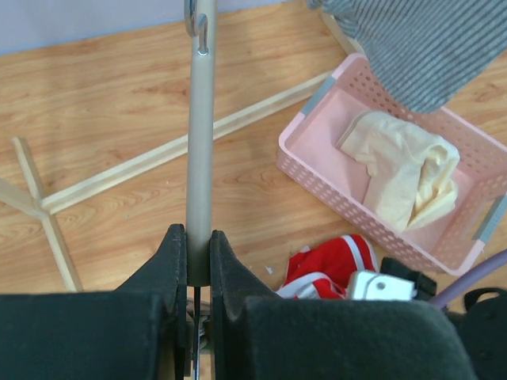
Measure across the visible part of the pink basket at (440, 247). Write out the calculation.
Real size ≈ 29.7 cm
Edge pixels: (305, 105), (493, 230)
Size in the image = √((493 - 305)² + (230 - 105)²) = 226 px
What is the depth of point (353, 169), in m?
0.55
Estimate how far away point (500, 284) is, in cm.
50.4
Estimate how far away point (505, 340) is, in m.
0.21
